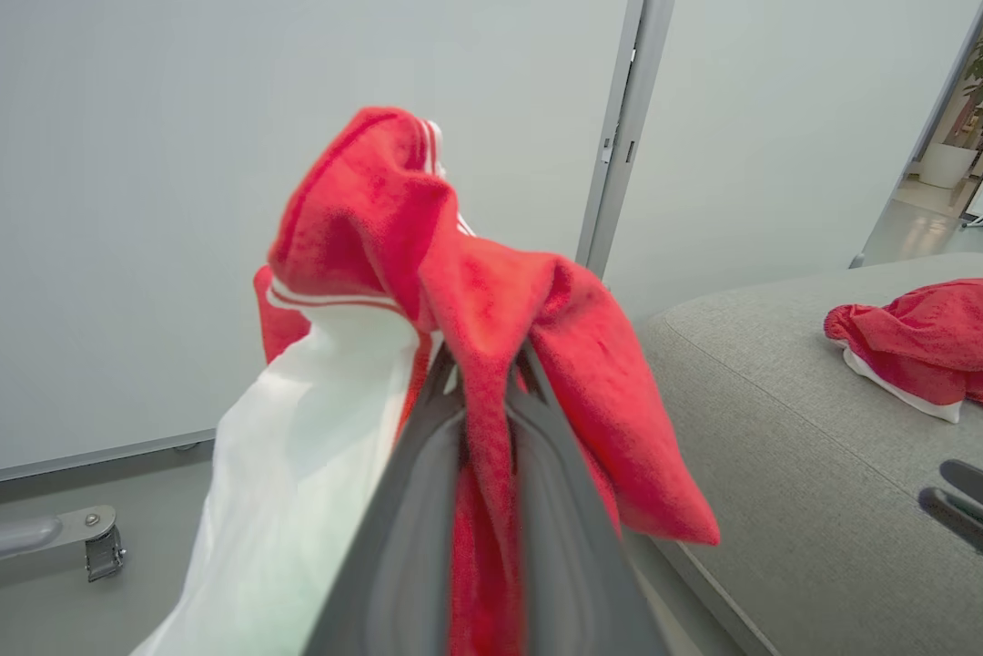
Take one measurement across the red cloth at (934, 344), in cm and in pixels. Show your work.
Physical span ≈ 10.9 cm
Endpoints: (921, 288), (948, 404)
Span in pixels = √((948 - 921)² + (404 - 288)²) = 119 px
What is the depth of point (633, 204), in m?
0.789
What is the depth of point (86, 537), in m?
0.493
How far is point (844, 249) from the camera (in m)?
1.176
